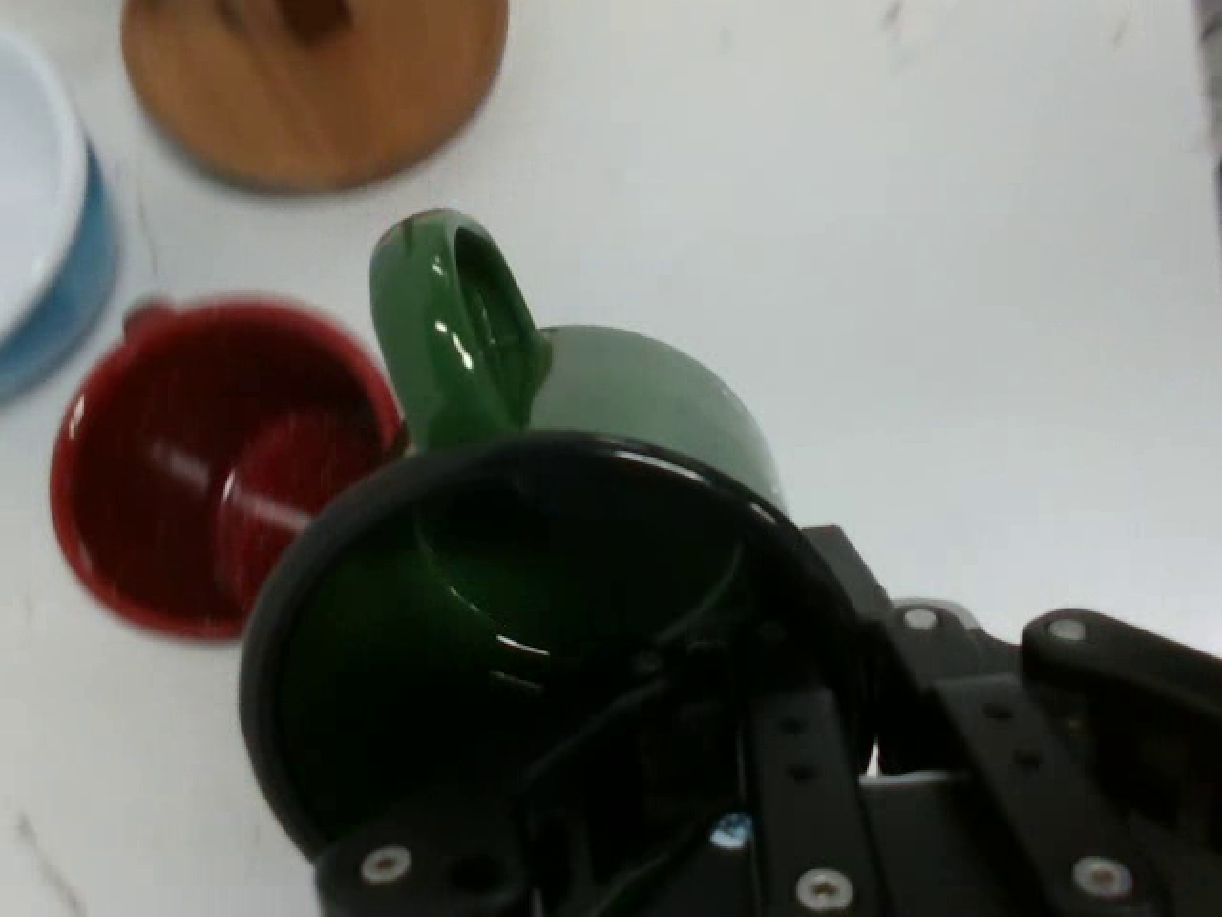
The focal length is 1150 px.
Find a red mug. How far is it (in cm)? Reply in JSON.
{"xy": [235, 411], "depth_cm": 37.1}
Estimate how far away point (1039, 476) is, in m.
0.385
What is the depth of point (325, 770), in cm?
17.4
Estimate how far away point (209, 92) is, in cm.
43.7
